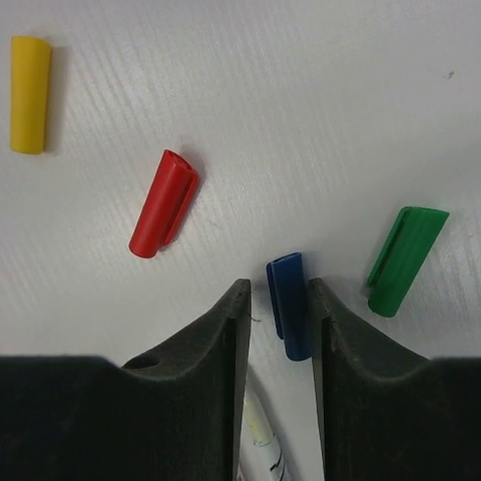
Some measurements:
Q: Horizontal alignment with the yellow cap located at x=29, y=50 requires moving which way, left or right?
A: left
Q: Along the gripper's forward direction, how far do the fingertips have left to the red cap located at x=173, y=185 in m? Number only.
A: 0.024
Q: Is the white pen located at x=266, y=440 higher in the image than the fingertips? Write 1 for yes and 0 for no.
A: 0
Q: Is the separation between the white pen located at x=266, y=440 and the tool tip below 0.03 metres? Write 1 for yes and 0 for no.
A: 0
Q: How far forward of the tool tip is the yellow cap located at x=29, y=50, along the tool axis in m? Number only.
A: 0.059
